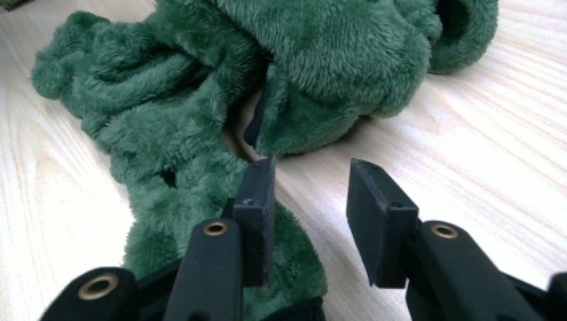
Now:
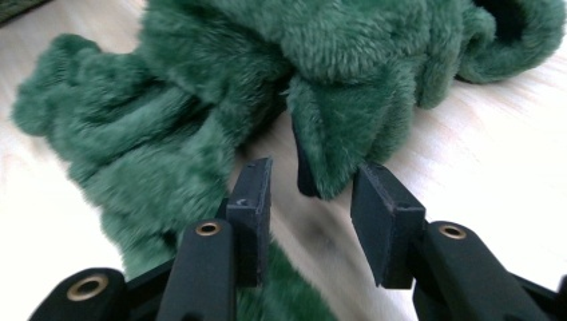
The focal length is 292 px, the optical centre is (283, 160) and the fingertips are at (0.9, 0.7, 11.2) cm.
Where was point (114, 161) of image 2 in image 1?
[123, 112]
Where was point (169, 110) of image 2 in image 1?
[172, 72]
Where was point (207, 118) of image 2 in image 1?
[206, 78]
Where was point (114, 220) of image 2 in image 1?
[122, 160]
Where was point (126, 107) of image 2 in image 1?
[134, 71]
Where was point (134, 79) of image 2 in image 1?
[141, 45]
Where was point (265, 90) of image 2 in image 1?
[256, 60]
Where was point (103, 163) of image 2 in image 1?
[113, 115]
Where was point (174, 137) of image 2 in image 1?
[175, 97]
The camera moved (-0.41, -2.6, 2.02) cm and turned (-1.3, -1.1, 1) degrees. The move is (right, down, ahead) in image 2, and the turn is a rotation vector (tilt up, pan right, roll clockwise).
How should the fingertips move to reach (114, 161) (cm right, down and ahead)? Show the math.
Match in image 1: (123, 112)
Lens distortion: small
With the camera's turn undone = (123, 112) rotated by (1.3, 1.1, -1) degrees = (129, 108)
Disparity in y = 108 - 161 = -53 px
Pixels from centre = 108 - 160 = -52 px
Depth = (focal length * move down - pixels from centre * move ahead) / disparity = (292 * (-2.6) - (-52) * 2.02) / (-53) = (-759.2 - (-105.04)) / (-53) = -654.16 / (-53) = 12.3 cm
Right of the camera = (x - centre x) * depth / focal length = (114 - 283) * 12.3 / 292 = -7.1 cm
Down from the camera = (y - centre y) * depth / focal length = (161 - 160) * 12.3 / 292 = 0.0 cm
From the fingertips = (right, down, depth) - fingertips = (-7.1, 0.0, 12.3) - (0.9, 0.7, 11.2) = (-8.0, -0.7, 1.1) cm
Is that point where the fingertips would close? no
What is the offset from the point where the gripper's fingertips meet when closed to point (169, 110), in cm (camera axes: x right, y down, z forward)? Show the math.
Match in image 1: (172, 72)
Lens distortion: small
With the camera's turn undone = (172, 72) rotated by (1.3, 1.1, -1) degrees = (176, 67)
Disparity in y = 67 - 110 = -43 px
Pixels from centre = 67 - 160 = -93 px
Depth = (focal length * move down - pixels from centre * move ahead) / disparity = (292 * (-2.6) - (-93) * 2.02) / (-43) = (-759.2 - (-187.86)) / (-43) = -571.34 / (-43) = 13.3 cm
Right of the camera = (x - centre x) * depth / focal length = (169 - 283) * 13.3 / 292 = -5.2 cm
Down from the camera = (y - centre y) * depth / focal length = (110 - 160) * 13.3 / 292 = -2.3 cm
From the fingertips = (right, down, depth) - fingertips = (-5.2, -2.3, 13.3) - (0.9, 0.7, 11.2) = (-6.1, -3.0, 2.1) cm
Is that point where the fingertips would close? no
